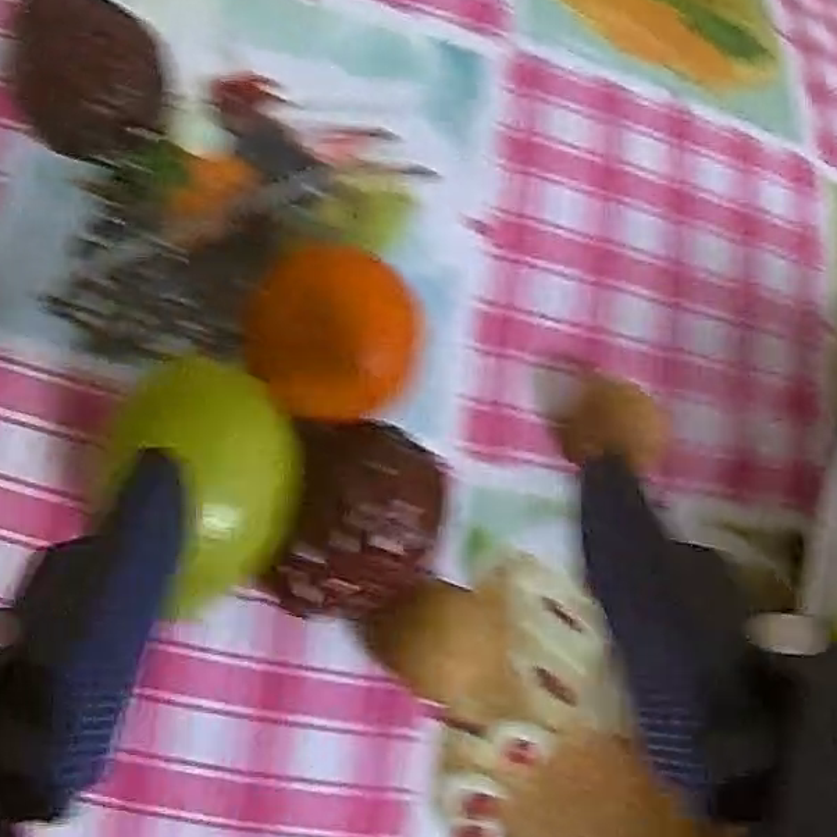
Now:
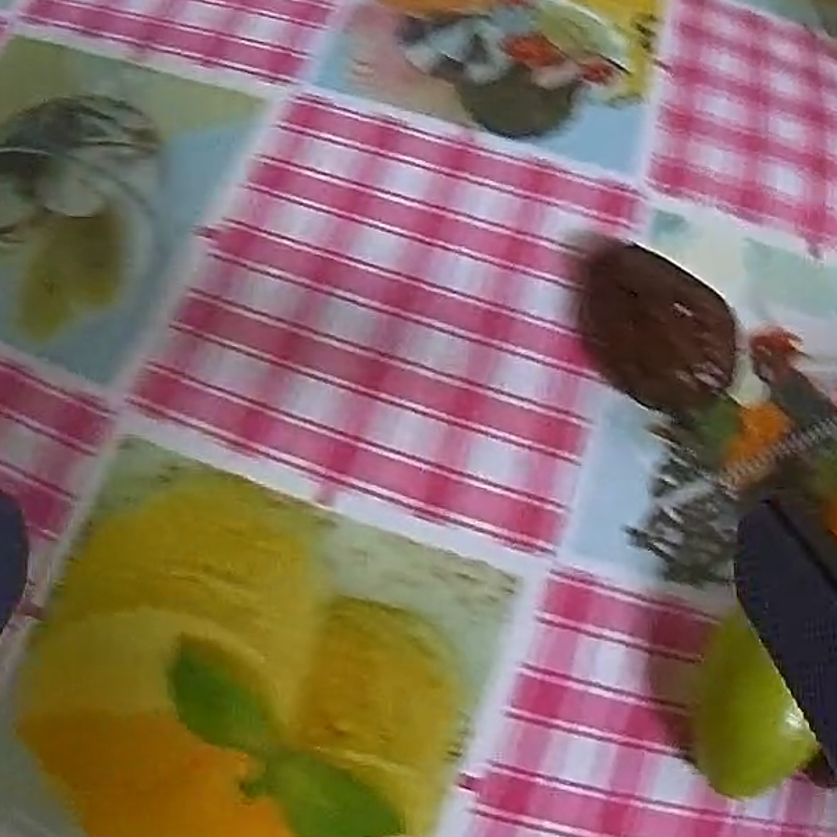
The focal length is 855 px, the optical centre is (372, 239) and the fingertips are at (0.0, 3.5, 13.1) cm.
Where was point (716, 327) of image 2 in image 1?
[126, 55]
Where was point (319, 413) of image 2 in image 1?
out of view
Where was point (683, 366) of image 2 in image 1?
[78, 97]
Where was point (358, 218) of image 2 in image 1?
out of view
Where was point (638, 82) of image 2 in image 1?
out of view
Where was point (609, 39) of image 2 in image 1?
out of view
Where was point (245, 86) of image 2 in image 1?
out of view
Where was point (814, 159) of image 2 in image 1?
out of view
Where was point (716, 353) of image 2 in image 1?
[121, 82]
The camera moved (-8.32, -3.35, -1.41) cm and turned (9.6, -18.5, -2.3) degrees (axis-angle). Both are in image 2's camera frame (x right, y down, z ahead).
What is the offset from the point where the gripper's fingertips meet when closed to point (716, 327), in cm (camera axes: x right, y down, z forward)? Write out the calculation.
Match in image 1: (126, 55)
Lens distortion: too large to triangulate
Depth by eye ≈ 21.3 cm
Right of the camera ≈ 9.1 cm
Down from the camera ≈ 2.3 cm
From the fingertips = (right, down, depth) − fingertips = (9.1, 2.3, 21.3) − (0.0, 3.5, 13.1) = (9.1, -1.2, 8.2) cm
Would closing now pinch that exact spot? no
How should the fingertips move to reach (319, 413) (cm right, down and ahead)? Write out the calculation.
Match in image 1: out of view, so can't triangulate
Depth by eye ≈ 22.9 cm
Right of the camera = (x − centre x) × depth / focal length = (319 − 372) × 22.9 / 855 = -1.4 cm
Down from the camera = (y − centre y) × depth / focal length = (413 − 239) × 22.9 / 855 = 4.7 cm
From the fingertips = (right, down, depth) − fingertips = (-1.4, 4.7, 22.9) − (0.0, 3.5, 13.1) = (-1.4, 1.2, 9.8) cm
Would closing now pinch that exact spot? no
